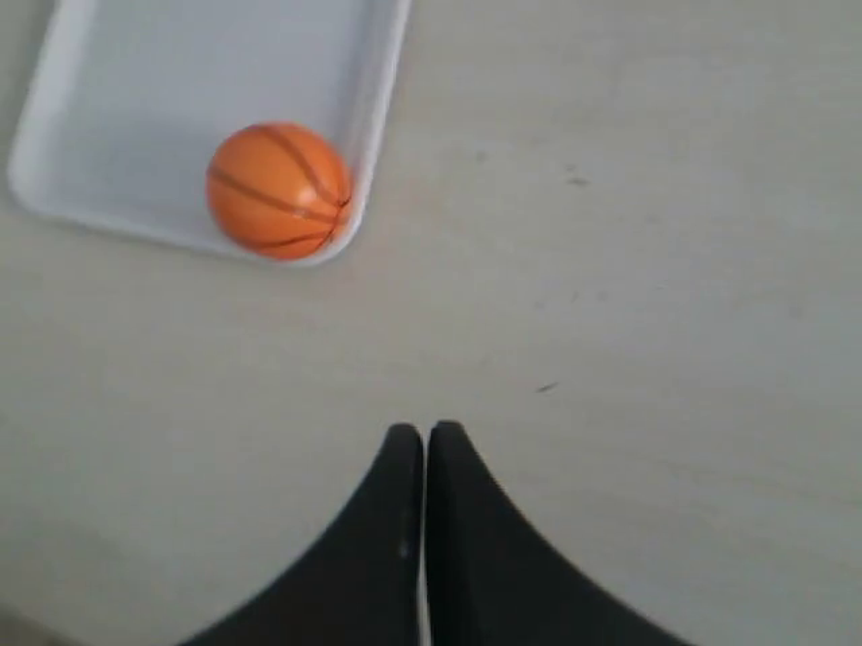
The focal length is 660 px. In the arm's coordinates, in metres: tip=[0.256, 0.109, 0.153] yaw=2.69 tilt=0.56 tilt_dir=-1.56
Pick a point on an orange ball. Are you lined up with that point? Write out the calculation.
Orange ball: at (279, 182)
Where the gripper would land: (525, 427)
Error right in the image ≈ -0.090 m
Error up in the image ≈ 0.096 m
Image right, in the arm's axes = (cos(yaw), sin(yaw)) = (cos(2.69), sin(2.69)) = (-0.900, 0.436)
Image up, in the arm's axes = (-sin(yaw), cos(yaw)) = (-0.436, -0.900)
Move = error right × image right + error up × image up = -0.090 × (-0.900, 0.436) + 0.096 × (-0.436, -0.900) = (0.039, -0.126) m
Goal = tip + move = (0.256, 0.109) + (0.039, -0.126) = (0.295, -0.017) m
Length of the move = √(0.039² + (-0.126)²) = 0.132 m
Lined up (within 0.02 m)? 0.132 ≥ 0.02, so no
